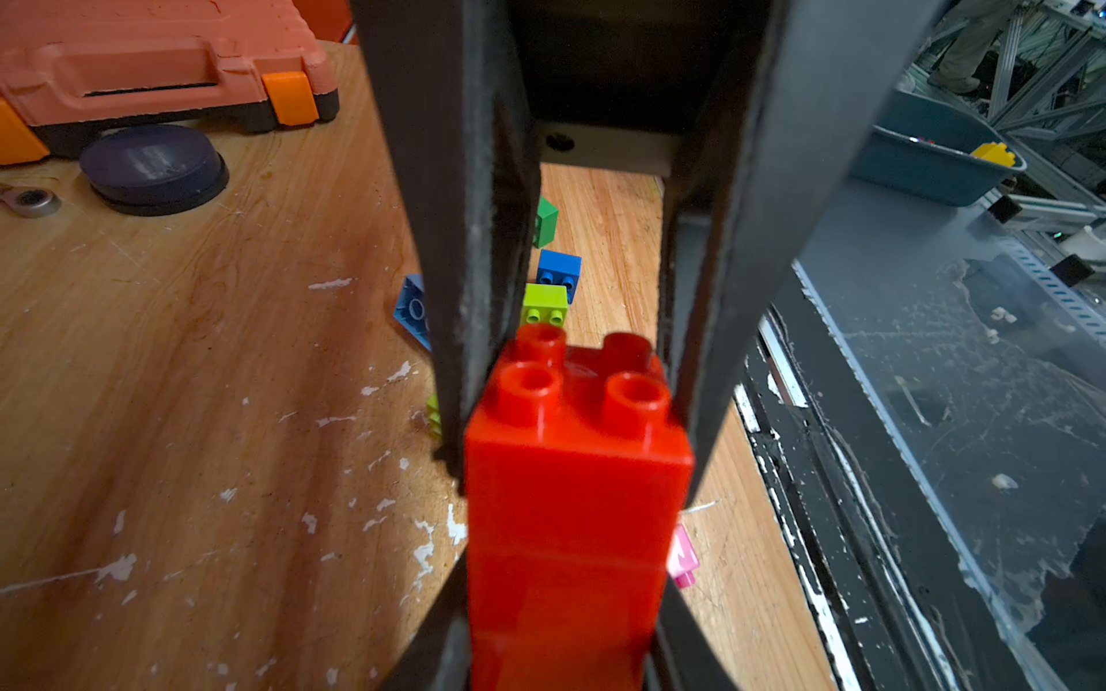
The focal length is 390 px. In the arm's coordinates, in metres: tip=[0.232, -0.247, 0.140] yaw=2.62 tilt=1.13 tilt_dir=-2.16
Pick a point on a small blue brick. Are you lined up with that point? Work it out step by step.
Small blue brick: pixel (559, 267)
Where the gripper would land if lowered straight down: (559, 553)
Gap right in the picture ≈ 0.014 m
Gap up in the picture ≈ 0.192 m
Picture right, in the arm's axes = (cos(yaw), sin(yaw)) = (cos(2.62), sin(2.62)) = (-0.867, 0.498)
Picture up, in the arm's axes = (-sin(yaw), cos(yaw)) = (-0.498, -0.867)
Move = gap right * picture right + gap up * picture up = 0.014 * (-0.867, 0.498) + 0.192 * (-0.498, -0.867) = (-0.108, -0.159) m
New position = tip + move = (0.232, -0.247) + (-0.108, -0.159) = (0.124, -0.406) m
Length of the move = sqrt((-0.108)^2 + (-0.159)^2) = 0.192 m
Lined up (within 0.02 m)? 0.192 >= 0.02, so no
